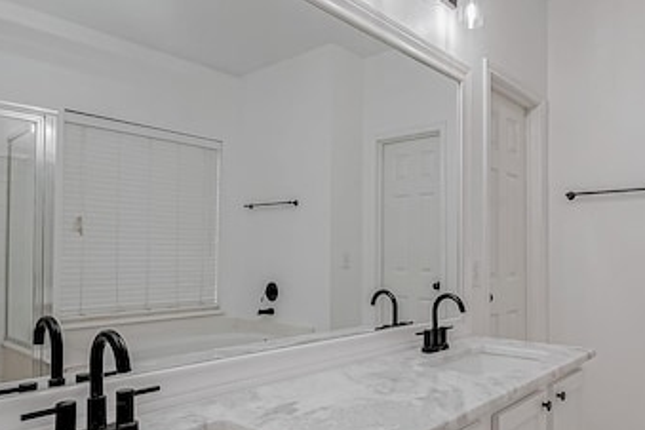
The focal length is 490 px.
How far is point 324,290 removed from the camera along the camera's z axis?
5.39 ft

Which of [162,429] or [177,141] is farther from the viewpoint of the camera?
[177,141]

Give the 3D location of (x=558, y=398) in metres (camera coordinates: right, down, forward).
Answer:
(0.82, 0.64, 1.53)

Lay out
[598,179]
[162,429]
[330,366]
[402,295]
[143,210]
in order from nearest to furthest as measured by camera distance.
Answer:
1. [162,429]
2. [143,210]
3. [330,366]
4. [402,295]
5. [598,179]

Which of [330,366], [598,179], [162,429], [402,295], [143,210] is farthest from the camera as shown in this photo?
[598,179]

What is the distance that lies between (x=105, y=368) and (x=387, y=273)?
996 mm

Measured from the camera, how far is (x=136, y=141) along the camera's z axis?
1.29 metres

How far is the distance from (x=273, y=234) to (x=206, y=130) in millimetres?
341

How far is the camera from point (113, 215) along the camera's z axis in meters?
1.24

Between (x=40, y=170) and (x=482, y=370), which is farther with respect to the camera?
(x=482, y=370)

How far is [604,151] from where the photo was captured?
265 cm

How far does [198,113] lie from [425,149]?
0.99 meters

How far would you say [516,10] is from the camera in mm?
2662

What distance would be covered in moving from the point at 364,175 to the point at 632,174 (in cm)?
173

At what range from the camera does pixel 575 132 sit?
278 cm

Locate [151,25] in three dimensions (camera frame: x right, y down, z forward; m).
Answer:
(-0.40, -0.46, 1.34)

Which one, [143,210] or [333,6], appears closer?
[143,210]

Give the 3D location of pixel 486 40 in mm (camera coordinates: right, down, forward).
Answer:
(825, -858, 2381)

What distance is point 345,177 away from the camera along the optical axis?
176cm

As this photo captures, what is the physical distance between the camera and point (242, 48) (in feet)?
4.92

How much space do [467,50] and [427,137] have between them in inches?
20.6

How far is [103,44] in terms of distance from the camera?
1262 millimetres

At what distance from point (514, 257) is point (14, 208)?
91.9 inches
